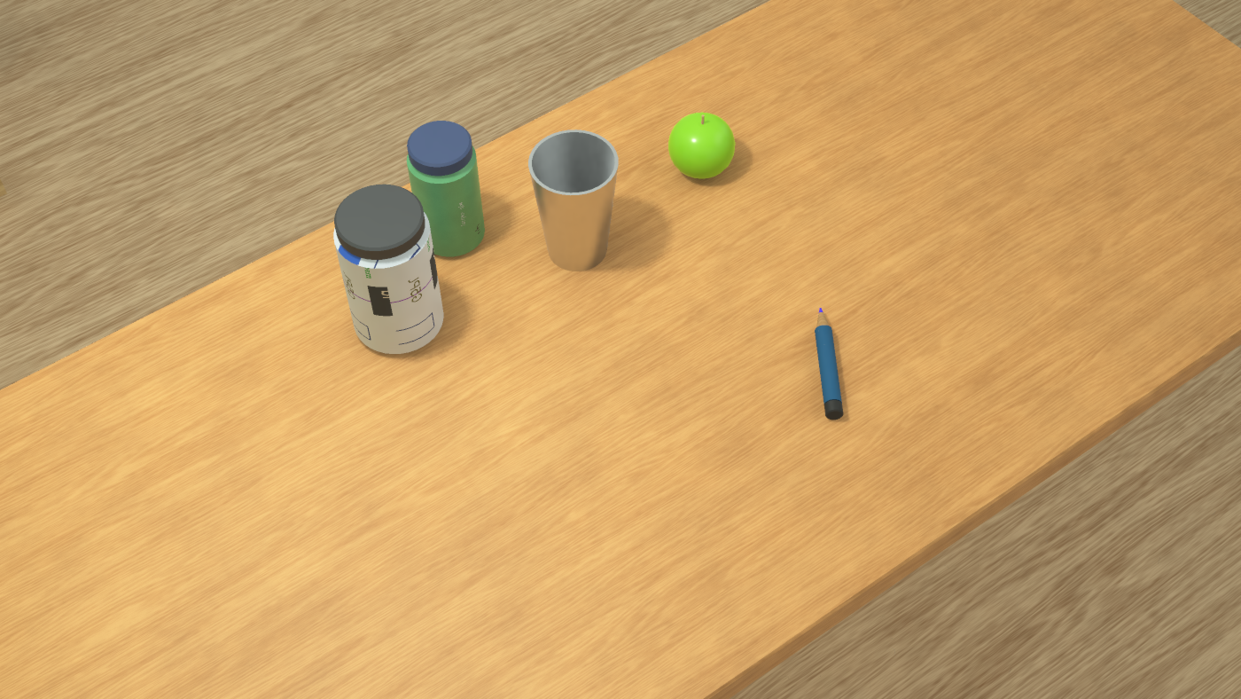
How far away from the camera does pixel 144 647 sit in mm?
1226

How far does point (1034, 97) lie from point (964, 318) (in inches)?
11.72

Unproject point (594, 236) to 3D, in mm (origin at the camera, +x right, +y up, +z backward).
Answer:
(-23, 100, -1409)

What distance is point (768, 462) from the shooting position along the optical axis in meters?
1.322

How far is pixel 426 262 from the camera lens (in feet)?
4.343

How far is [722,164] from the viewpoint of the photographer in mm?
1487

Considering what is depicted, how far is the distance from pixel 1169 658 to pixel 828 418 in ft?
2.760

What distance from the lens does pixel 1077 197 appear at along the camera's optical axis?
1.497 meters

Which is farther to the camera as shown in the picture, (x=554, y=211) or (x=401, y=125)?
(x=401, y=125)

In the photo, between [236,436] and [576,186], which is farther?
[576,186]

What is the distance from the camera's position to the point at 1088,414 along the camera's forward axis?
1.348 m

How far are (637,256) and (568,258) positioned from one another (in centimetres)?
6.8

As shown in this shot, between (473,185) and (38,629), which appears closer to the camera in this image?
(38,629)

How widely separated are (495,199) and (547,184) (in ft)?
0.317

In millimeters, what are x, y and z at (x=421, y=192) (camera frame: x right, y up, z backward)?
(-174, 137, -1391)

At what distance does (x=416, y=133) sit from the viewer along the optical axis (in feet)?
4.539

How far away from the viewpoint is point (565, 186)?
1439mm
